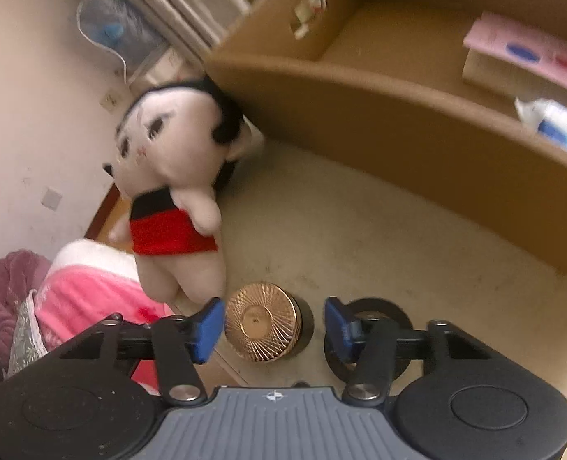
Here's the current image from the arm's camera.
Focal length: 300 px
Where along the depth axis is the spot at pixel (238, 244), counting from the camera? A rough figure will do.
28 centimetres
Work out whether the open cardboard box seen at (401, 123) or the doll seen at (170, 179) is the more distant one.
The doll
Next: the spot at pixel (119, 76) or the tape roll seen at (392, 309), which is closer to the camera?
The tape roll seen at (392, 309)
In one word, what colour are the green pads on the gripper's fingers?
Blue
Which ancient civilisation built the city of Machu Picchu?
Machu Picchu was built by the Inca.
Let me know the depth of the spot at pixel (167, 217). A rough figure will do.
24 centimetres
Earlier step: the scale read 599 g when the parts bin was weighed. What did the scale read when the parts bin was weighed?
The scale read 599 g.
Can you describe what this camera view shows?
A black gripper with blue parts on its fingers reaches over a pale surface where two dark round objects lie. A plush doll with black hair is beside a pink and white cloth on the left. A brown cardboard box with some items inside takes up the upper right.
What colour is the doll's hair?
The doll's hair is black.
